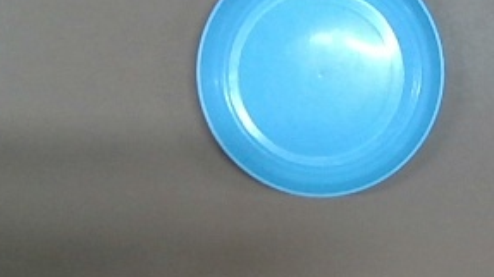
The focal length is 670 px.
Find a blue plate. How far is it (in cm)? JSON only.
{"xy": [319, 52], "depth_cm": 55.2}
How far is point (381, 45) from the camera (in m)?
0.55
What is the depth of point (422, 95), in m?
0.55
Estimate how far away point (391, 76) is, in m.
0.55
